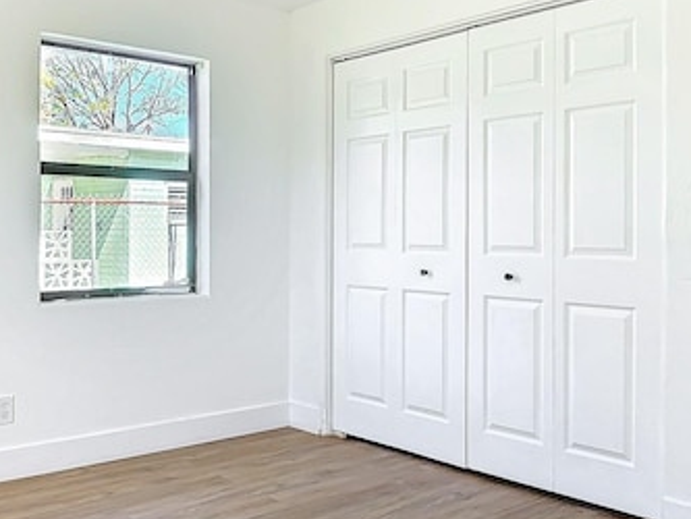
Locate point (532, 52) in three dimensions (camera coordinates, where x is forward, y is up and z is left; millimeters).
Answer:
(3388, 912, -815)

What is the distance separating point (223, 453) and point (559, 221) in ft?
6.63

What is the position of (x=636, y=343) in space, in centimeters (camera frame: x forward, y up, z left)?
(310, -32, -113)

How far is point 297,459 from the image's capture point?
12.6 ft

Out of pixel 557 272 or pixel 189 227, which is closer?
pixel 557 272

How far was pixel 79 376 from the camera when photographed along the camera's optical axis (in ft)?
11.9

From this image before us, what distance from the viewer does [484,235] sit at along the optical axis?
360 cm

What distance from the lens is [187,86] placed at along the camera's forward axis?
4.13m

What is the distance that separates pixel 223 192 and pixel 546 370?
192 centimetres

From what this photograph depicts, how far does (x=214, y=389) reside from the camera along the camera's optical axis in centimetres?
416

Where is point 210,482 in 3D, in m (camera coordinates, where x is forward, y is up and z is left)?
(3.45, -1.01, 0.62)

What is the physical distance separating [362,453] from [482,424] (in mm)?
697

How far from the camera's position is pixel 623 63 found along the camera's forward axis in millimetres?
3102

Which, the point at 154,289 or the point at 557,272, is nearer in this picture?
the point at 557,272

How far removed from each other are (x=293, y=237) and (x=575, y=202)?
176 cm

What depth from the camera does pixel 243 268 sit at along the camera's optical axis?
169 inches

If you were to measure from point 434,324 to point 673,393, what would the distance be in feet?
3.89

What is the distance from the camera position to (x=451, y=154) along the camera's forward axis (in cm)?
371

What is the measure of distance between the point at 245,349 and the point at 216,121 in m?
1.30

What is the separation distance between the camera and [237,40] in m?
4.22

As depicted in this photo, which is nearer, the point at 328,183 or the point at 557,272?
the point at 557,272
